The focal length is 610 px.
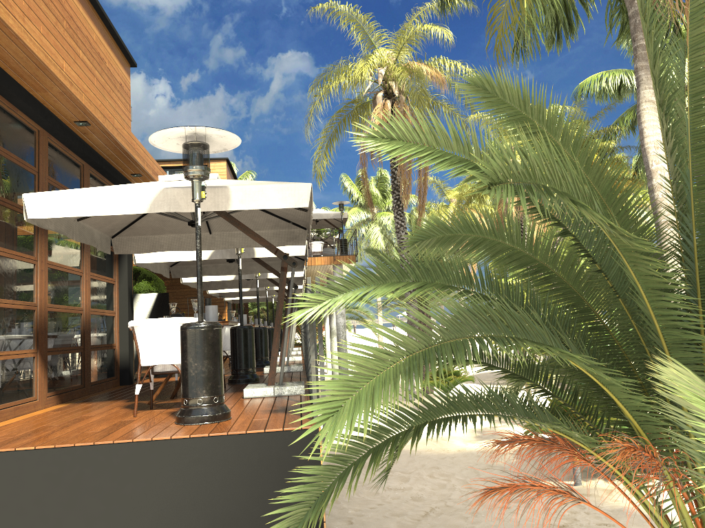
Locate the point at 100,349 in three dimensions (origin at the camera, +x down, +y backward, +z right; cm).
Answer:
(125, -781, -323)

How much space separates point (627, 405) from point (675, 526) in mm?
872

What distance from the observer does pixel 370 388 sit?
269cm

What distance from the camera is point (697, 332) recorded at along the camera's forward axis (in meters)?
3.67

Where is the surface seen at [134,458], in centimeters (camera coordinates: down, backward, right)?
(129, -383, -137)

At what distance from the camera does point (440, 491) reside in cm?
913

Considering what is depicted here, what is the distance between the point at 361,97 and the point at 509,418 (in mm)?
20224

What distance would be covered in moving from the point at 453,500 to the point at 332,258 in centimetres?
1467

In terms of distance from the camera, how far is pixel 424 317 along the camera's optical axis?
300 centimetres

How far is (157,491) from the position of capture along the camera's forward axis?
3812 millimetres

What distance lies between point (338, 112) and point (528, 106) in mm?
17381

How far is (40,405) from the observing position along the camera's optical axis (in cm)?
592

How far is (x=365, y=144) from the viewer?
363 cm

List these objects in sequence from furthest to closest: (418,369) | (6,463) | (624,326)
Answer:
(624,326), (6,463), (418,369)

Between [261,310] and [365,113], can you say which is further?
[261,310]

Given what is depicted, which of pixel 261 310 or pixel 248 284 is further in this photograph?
pixel 261 310

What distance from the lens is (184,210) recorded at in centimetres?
514

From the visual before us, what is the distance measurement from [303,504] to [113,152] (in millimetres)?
5818

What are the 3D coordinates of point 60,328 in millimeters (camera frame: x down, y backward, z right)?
(827, -6581, -3143)

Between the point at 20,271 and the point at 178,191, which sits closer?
the point at 178,191

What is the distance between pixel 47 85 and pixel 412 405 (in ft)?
47.8

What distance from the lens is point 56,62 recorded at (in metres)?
5.43

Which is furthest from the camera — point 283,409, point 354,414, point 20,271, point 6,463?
point 20,271
